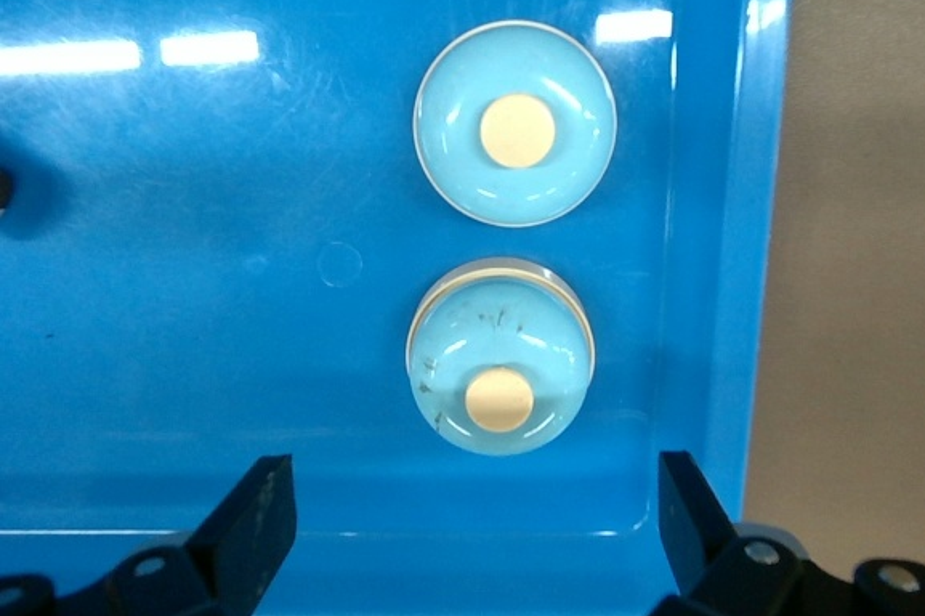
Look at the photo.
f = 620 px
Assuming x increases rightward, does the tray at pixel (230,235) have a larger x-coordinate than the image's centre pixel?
no
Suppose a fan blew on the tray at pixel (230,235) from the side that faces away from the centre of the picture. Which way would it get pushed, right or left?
right
